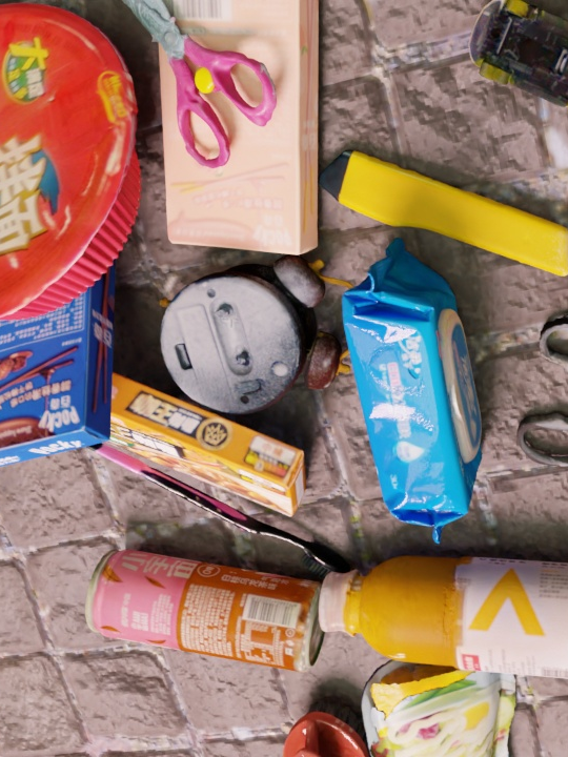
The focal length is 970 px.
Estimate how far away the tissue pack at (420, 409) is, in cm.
53.6
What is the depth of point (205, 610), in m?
0.599
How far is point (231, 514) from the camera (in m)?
0.611
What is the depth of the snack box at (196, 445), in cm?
58.3
